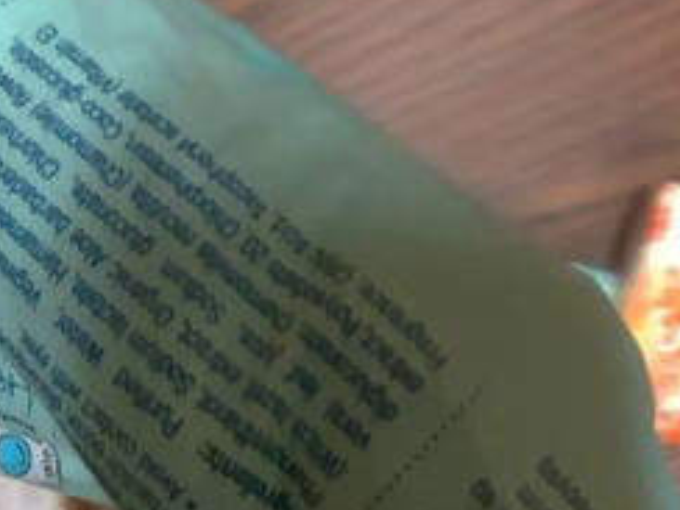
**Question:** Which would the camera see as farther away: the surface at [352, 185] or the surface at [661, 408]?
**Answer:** The surface at [661, 408].

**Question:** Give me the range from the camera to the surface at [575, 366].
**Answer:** 70 millimeters.

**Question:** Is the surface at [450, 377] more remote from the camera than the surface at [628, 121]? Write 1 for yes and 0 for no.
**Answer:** 0

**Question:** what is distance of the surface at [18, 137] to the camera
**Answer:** 73 millimeters.

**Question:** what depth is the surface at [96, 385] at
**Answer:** 72 millimeters.

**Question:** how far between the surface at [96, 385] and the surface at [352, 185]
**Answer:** 26 millimeters.

